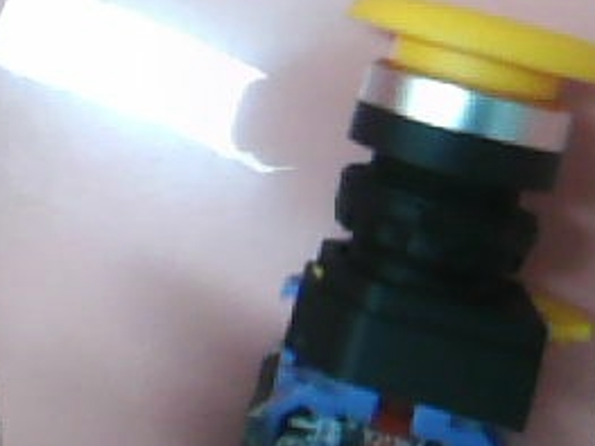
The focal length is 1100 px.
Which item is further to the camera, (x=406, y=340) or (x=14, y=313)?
(x=14, y=313)

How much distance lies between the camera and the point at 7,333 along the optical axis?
0.568 ft

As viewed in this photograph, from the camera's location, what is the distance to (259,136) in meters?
0.17

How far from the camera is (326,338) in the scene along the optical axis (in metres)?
0.14

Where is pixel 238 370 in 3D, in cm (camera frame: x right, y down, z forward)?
(-0.9, 2.2, 17.3)

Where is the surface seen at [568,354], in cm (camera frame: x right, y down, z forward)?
(4.1, 2.0, 17.2)

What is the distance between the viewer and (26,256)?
17.2 centimetres

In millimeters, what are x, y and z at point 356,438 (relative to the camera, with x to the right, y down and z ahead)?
(7, 26, 138)

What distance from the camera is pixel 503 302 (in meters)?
0.14

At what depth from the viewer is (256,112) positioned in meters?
0.17

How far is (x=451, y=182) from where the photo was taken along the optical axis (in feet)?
0.45

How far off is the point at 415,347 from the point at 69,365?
63 mm

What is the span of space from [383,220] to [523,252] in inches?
0.73

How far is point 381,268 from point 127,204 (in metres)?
0.05

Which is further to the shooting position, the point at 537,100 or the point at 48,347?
the point at 48,347

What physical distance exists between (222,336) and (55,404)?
0.089ft

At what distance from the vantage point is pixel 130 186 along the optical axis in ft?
0.56

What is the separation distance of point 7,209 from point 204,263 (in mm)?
31

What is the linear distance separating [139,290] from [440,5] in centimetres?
6.6

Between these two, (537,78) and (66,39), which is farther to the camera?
(66,39)

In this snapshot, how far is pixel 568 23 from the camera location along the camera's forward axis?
0.553 ft
